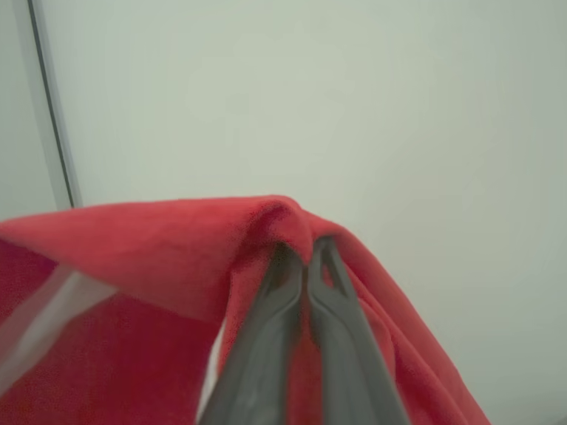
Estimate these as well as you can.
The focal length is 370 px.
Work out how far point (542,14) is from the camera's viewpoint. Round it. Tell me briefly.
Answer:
Measured from the camera, point (542,14) is 37 centimetres away.
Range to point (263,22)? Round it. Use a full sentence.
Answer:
From where the picture was taken, point (263,22) is about 54 centimetres away.
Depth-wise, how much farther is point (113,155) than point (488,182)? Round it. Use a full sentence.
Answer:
In this image, point (113,155) is behind point (488,182) by roughly 30 centimetres.
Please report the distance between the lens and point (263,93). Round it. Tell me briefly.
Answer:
The picture puts point (263,93) at a depth of 57 centimetres.
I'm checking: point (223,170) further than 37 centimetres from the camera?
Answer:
Yes
